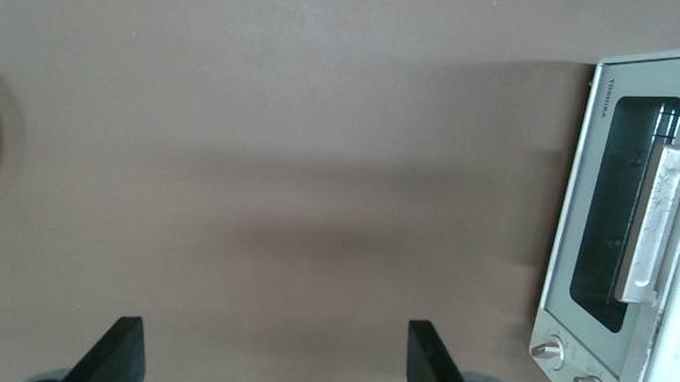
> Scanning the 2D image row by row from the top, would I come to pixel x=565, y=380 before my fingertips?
no
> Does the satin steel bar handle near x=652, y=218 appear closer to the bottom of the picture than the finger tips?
no
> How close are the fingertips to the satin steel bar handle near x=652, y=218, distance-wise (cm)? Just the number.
35.2
